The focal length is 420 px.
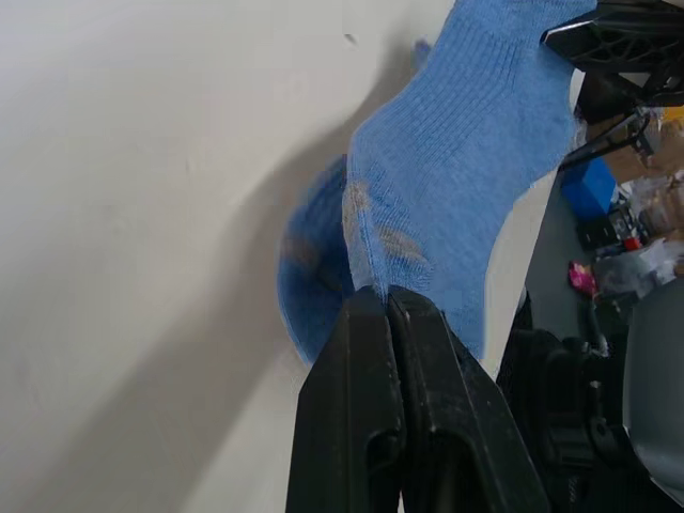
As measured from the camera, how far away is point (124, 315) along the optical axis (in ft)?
0.375

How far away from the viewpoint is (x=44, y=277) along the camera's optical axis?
0.106 meters

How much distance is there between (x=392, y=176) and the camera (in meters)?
0.151

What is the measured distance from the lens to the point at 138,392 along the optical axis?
110 mm

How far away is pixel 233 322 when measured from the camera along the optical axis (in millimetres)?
131

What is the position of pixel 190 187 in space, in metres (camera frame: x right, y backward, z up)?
(-0.050, -0.138, 0.022)

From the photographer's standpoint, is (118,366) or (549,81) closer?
(118,366)

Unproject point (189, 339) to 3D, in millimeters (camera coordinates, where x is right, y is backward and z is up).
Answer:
(-44, -122, -24)

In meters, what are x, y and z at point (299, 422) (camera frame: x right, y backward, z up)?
(-0.006, -0.061, -0.024)

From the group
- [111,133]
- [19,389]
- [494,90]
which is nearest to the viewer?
[19,389]

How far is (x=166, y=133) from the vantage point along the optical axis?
0.456ft

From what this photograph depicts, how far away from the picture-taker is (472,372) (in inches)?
2.63

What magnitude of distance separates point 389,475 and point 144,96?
136 mm

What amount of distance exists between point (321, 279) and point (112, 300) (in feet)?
0.203

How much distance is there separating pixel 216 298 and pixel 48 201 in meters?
0.052

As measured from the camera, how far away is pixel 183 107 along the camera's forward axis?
14.6cm

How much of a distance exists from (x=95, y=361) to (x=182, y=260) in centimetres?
3.6

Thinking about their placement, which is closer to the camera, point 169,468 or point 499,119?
point 169,468

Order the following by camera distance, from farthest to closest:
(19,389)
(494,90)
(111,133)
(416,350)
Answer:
1. (494,90)
2. (111,133)
3. (19,389)
4. (416,350)

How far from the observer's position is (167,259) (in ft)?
0.414

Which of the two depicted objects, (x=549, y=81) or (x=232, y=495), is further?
(x=549, y=81)

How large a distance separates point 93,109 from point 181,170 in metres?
0.030
